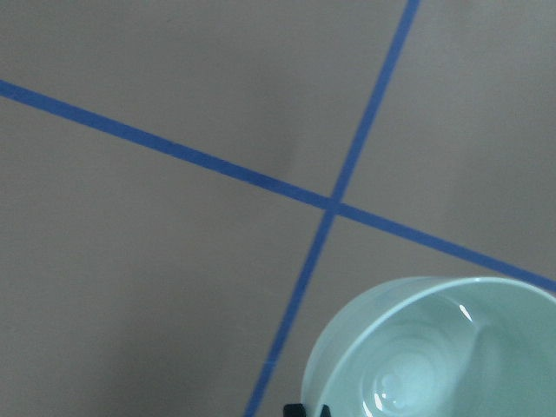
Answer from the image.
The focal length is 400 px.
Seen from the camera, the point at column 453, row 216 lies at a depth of 34.8cm.
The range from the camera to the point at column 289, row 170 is 31.6cm.
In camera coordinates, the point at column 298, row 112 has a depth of 31.0cm.
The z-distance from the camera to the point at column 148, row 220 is 30.2cm.
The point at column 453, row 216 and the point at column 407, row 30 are 15.8cm apart.
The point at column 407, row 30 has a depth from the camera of 31.6cm.
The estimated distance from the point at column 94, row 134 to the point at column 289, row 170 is 14.5cm.
